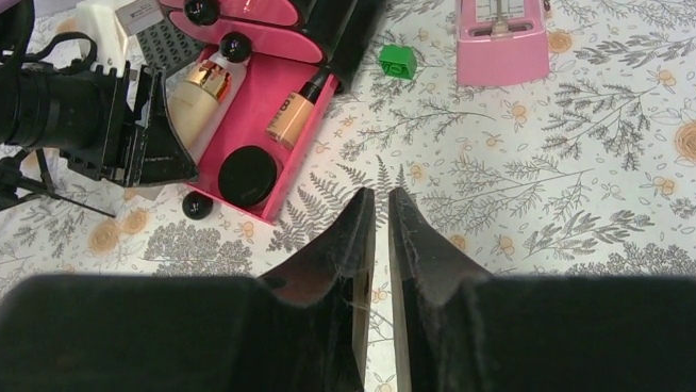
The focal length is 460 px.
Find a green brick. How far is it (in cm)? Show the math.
Position in the image: (396, 56)
Opposite edges: (379, 59), (417, 64)
Span in the image = sqrt((417 - 379)^2 + (64 - 59)^2) = 38 px
Physical span ≈ 4.0 cm
Distance = focal length * physical span / span in the image = 460 * 4.0 / 38 = 48.4 cm
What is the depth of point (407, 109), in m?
0.485
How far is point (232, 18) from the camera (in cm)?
42.7
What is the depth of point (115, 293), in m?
0.033
